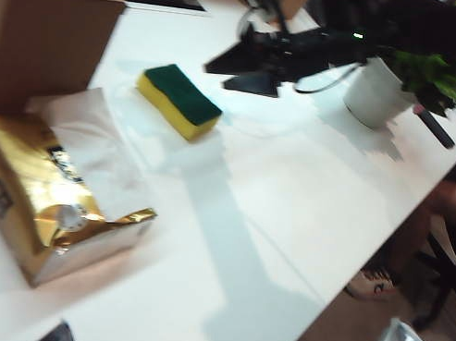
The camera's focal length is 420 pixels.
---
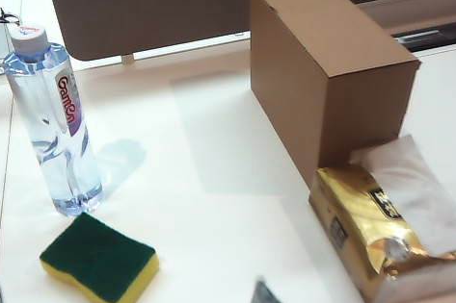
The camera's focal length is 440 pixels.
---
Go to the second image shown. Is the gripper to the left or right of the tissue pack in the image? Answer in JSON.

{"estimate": "left"}

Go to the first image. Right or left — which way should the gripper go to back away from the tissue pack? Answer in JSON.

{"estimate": "right"}

